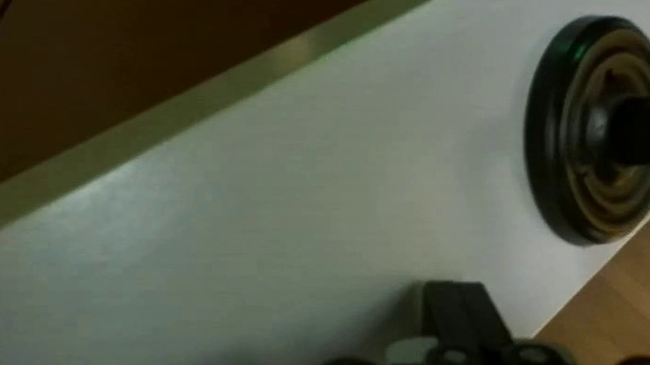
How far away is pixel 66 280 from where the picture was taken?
0.119 m

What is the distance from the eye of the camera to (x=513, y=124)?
182mm

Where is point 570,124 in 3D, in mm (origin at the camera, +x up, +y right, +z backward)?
(15, 65, -182)

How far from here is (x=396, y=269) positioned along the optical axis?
0.534ft

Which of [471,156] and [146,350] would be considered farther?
[471,156]

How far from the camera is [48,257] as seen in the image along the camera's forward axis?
0.384 ft

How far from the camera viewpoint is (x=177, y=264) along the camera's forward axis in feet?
0.428

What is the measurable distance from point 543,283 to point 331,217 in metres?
0.079

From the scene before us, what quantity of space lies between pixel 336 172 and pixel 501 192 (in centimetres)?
5.4

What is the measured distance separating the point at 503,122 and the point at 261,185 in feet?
0.241

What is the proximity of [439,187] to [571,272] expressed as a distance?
62 mm

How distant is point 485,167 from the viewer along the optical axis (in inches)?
6.96

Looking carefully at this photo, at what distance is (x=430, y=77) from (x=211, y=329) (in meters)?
0.077

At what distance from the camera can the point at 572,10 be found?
0.624ft

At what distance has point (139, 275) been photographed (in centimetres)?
12.6

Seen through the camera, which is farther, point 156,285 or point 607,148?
point 607,148

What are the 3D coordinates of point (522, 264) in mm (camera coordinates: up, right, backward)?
(-23, 55, -189)

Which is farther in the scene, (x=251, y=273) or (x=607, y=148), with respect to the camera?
(x=607, y=148)

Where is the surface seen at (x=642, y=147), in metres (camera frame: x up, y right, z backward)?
(0.009, 0.086, -0.185)

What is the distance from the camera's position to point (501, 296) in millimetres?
185
